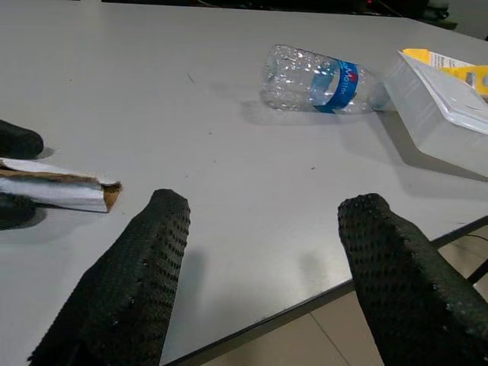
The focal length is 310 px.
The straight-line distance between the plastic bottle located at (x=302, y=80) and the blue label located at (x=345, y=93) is 0.05 m.
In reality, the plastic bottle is 0.05 m wide.
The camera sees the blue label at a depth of 0.31 m.
